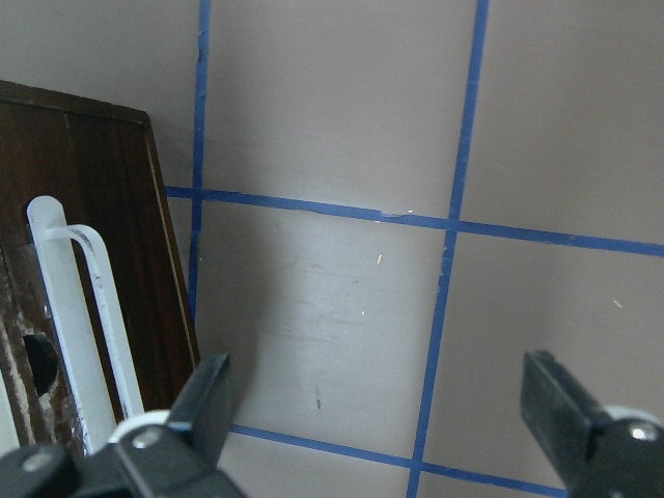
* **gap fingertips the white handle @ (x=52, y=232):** 0.244 m
